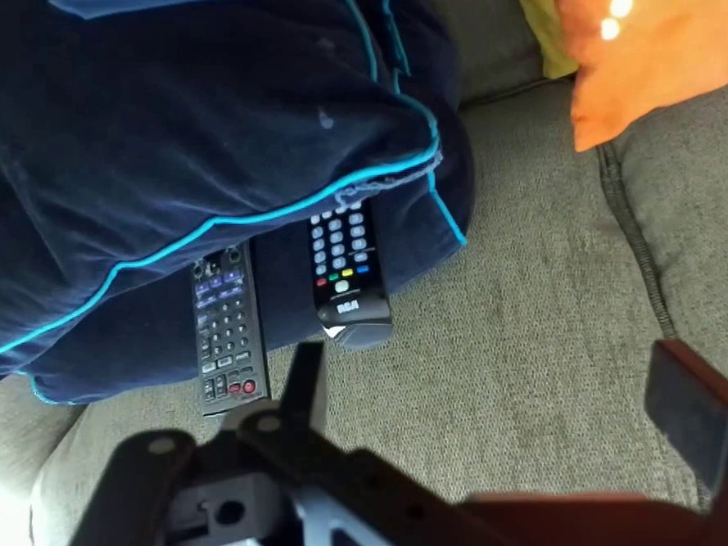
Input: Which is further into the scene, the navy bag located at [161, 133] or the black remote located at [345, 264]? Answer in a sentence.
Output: The black remote is farther.
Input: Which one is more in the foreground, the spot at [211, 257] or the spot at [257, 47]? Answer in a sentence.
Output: It looks like the spot at [257, 47] is nearer.
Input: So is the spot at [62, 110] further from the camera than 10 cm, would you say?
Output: yes
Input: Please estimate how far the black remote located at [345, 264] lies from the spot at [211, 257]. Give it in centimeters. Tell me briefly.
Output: About 11.3 cm, straight-line.
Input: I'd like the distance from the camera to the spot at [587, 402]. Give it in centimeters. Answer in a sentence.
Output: It's about 45.9 cm away.
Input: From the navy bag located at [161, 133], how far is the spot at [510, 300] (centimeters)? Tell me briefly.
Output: 32.3 cm
